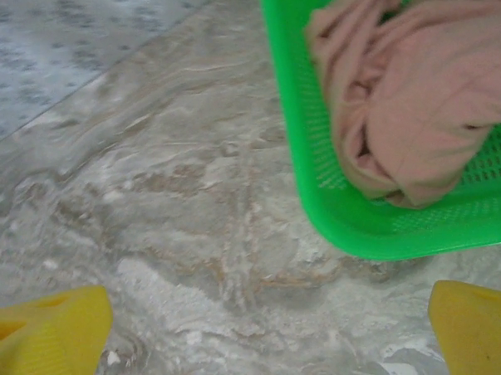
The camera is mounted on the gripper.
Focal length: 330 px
[request] Going to the marble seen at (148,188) and then back again, does the gripper move leftward first, in the camera's view?
(A) yes (B) no
[reply] A
[request] In a left-to-right scan of the image, is the pink cloth seen at (418,85) met before or after the midpoint?
(A) before (B) after
[reply] B
[request] With pixel columns counted from the left edge, is the centre column minus the pink cloth seen at (418,85)'s column negative or positive?
(A) negative (B) positive
[reply] A
[request] Is the marble lost if only the left half of the frame is kept?
(A) no (B) yes
[reply] A
